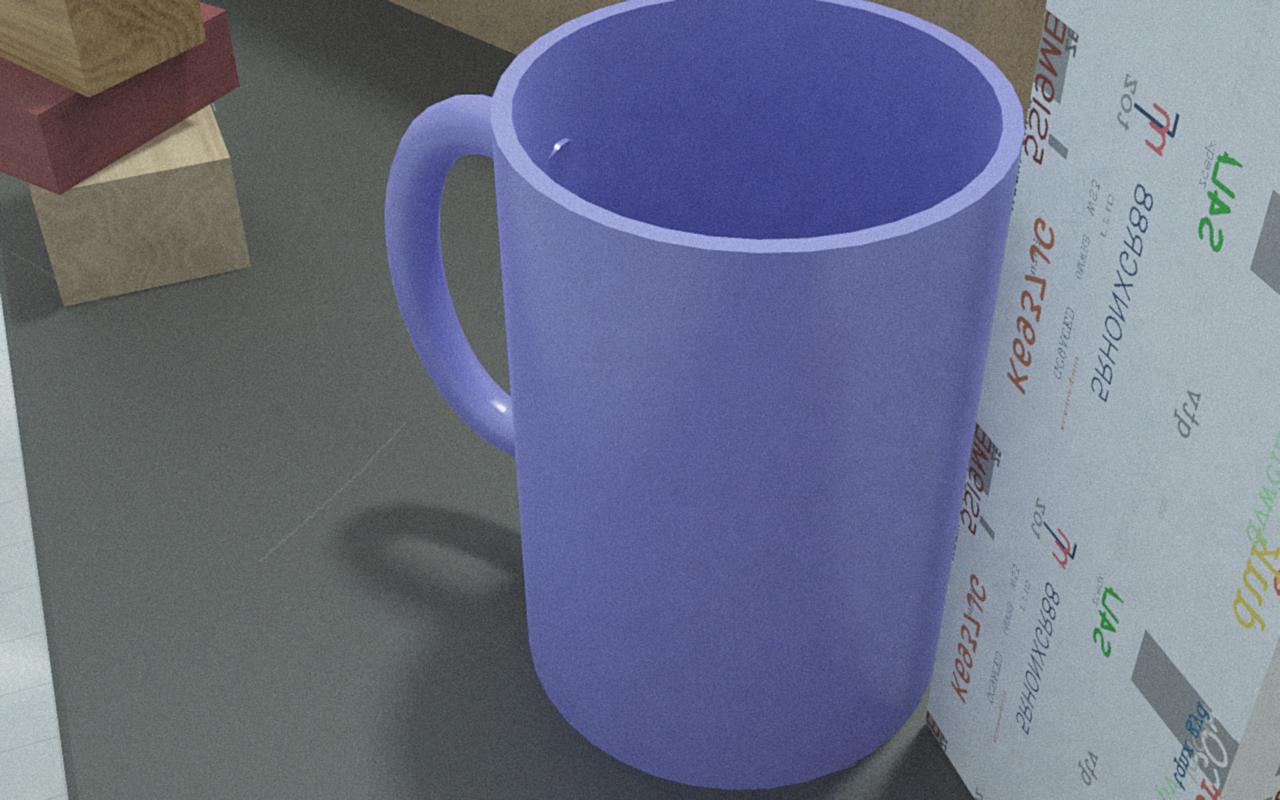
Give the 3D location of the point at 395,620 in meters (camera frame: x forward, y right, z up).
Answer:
(0.309, -0.047, -0.043)

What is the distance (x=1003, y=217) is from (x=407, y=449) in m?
0.162

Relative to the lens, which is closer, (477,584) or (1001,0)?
(477,584)

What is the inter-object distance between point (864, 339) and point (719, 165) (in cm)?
7.6

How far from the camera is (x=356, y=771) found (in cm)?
28.2

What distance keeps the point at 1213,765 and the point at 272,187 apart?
0.997 ft

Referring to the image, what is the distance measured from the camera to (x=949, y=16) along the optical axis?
0.376m

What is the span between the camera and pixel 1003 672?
254 mm

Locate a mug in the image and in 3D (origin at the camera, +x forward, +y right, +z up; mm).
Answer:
(729, 374), at (220, 12, 4)

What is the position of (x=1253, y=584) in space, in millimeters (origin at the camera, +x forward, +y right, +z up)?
(186, 72, -22)

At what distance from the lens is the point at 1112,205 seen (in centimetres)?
19.6

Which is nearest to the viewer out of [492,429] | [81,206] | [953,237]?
[953,237]

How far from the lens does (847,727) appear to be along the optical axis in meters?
0.274

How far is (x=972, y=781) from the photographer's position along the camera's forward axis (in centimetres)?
27.5

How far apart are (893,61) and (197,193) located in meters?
0.192

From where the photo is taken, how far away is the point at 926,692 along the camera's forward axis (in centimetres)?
29.5

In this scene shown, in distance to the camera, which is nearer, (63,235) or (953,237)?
(953,237)

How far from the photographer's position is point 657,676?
0.865ft
